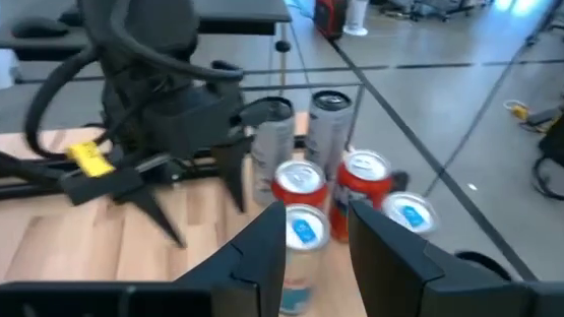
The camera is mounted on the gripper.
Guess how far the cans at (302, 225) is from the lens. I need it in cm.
30.5 centimetres

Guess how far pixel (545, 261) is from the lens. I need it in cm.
150.7 centimetres

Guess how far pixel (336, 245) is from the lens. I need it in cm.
44.9 centimetres

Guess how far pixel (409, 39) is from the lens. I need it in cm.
356.7 centimetres

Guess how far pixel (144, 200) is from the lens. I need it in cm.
26.4 centimetres

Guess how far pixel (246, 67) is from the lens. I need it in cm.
281.7 centimetres

